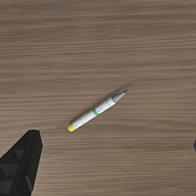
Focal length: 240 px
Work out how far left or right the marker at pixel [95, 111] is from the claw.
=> 1.3 cm left.
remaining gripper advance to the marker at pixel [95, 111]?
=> 16.7 cm.
